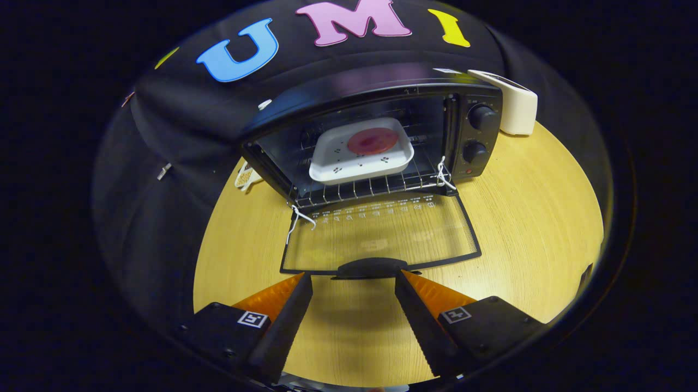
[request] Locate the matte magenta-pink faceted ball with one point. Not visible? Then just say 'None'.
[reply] None
[request] Do you have the tray in sight?
[reply] yes
